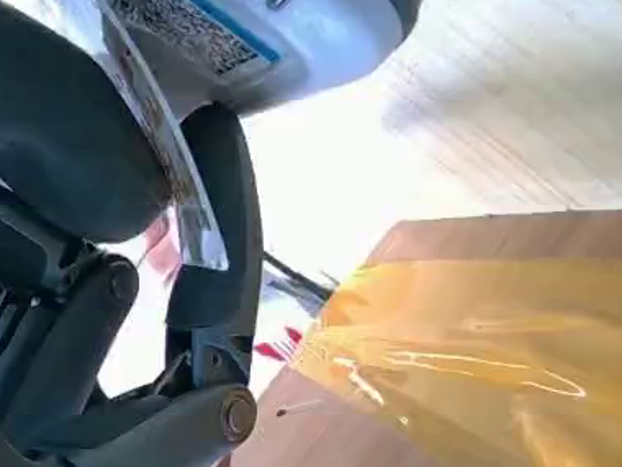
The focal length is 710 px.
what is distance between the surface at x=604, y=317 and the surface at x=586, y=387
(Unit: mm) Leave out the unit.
15
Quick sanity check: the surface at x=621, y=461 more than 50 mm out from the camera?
yep
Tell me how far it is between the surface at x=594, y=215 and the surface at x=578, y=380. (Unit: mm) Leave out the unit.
41
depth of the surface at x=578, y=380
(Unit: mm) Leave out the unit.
128
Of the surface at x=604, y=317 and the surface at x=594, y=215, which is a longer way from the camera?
surface at x=594, y=215
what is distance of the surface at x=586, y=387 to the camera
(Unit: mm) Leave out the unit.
125
